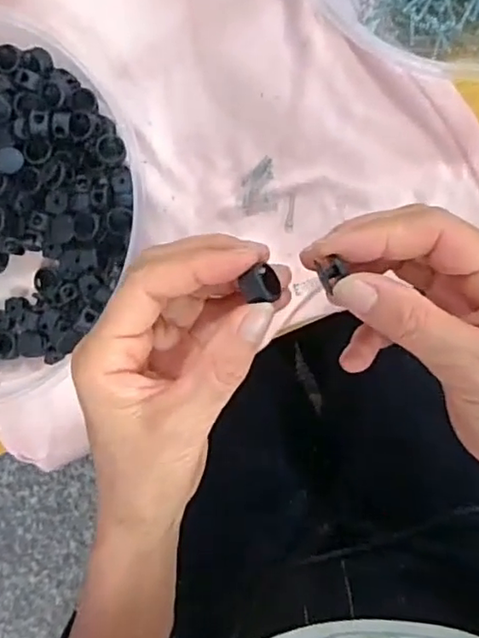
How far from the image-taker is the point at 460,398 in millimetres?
229

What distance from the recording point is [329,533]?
16.64 inches

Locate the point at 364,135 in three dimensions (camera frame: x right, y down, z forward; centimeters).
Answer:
(7.1, -10.4, 32.3)

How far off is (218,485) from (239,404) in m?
0.058

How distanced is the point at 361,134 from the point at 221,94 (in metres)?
0.086

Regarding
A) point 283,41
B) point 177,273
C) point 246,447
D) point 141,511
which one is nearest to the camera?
point 177,273

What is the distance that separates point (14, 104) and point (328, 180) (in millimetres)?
188

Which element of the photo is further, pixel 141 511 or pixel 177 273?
pixel 141 511

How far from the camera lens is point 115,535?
0.263 metres

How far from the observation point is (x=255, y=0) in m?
0.334

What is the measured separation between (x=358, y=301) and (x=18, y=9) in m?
0.298

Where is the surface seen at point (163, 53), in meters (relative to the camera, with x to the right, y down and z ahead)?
(-0.045, -0.161, 0.347)

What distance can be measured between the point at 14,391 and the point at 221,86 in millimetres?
226

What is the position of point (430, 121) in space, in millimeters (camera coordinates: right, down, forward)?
(105, -108, 311)

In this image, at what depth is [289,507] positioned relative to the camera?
0.429m

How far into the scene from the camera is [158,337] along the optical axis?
0.260 metres

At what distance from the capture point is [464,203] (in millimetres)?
312

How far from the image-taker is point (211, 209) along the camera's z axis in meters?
0.344

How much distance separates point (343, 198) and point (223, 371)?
5.67 inches

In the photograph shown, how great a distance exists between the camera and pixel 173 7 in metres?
0.345

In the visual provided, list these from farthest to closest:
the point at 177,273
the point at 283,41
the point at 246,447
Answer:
the point at 246,447
the point at 283,41
the point at 177,273

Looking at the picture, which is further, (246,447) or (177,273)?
(246,447)
